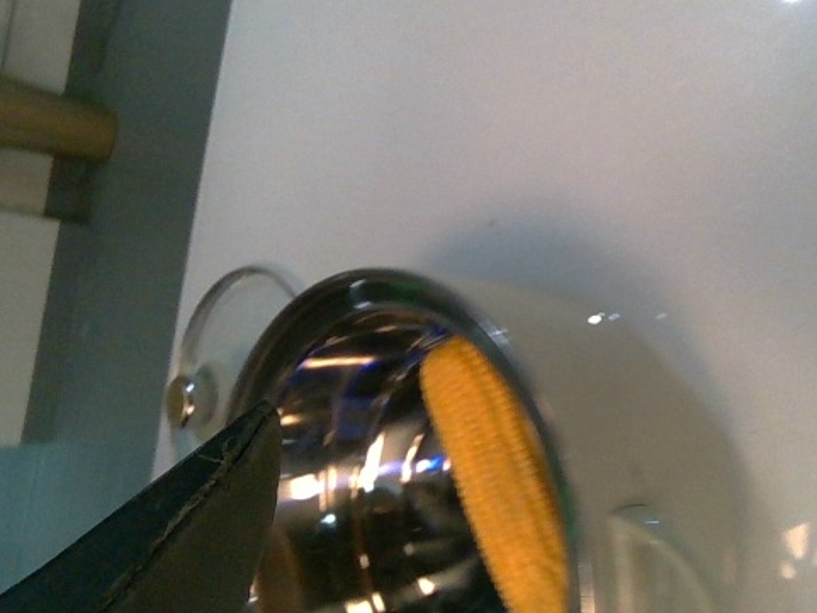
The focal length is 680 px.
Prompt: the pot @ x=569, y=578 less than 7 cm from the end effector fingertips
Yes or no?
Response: no

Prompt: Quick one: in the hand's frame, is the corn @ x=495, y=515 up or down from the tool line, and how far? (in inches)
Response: 6.7 down

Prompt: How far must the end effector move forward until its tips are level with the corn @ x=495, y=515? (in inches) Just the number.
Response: 5.1

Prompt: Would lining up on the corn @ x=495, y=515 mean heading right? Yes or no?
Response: no

